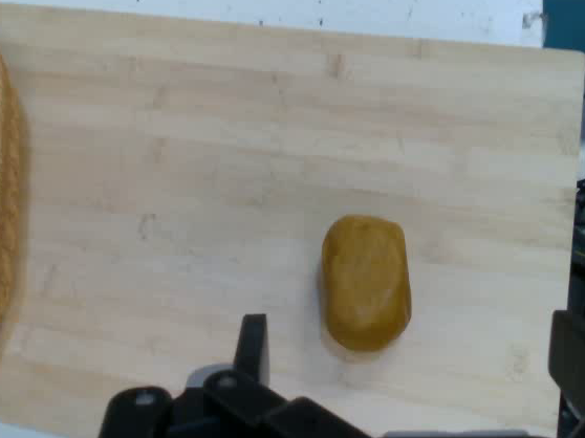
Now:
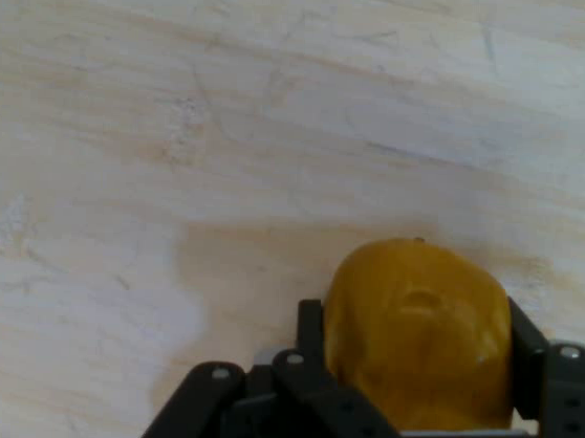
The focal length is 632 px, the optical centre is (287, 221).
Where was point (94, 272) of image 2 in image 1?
[223, 260]
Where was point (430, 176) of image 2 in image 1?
[381, 201]
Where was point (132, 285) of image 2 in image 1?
[242, 264]
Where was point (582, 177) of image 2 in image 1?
[452, 195]
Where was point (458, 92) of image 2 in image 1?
[390, 165]
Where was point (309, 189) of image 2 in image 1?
[325, 212]
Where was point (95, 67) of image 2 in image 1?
[222, 171]
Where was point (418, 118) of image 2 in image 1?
[373, 177]
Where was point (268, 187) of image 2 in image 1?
[305, 213]
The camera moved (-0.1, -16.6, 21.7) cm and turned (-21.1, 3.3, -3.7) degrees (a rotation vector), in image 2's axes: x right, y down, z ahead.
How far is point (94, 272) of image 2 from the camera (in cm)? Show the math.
In image 1: (223, 260)
Lens distortion: small
Without the rotation = (223, 260) rotated by (21.1, -3.3, 3.7) degrees = (187, 15)
Disparity in y = 15 - 272 = -257 px
Pixels from centre = 15 - 221 = -206 px
Depth = (focal length * move down - pixels from centre * move ahead) / disparity = (632 * (-16.6) - (-206) * 21.7) / (-257) = (-10491.2 - (-4470.2)) / (-257) = -6021 / (-257) = 23.4 cm
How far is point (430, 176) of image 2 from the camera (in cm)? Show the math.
In image 1: (381, 201)
Lens distortion: small
Without the rotation = (381, 201) rotated by (21.1, -3.3, 3.7) degrees = (359, -39)
Disparity in y = -39 - 176 = -215 px
Pixels from centre = -39 - 221 = -260 px
Depth = (focal length * move down - pixels from centre * move ahead) / disparity = (632 * (-16.6) - (-260) * 21.7) / (-215) = (-10491.2 - (-5642)) / (-215) = -4849.2 / (-215) = 22.6 cm
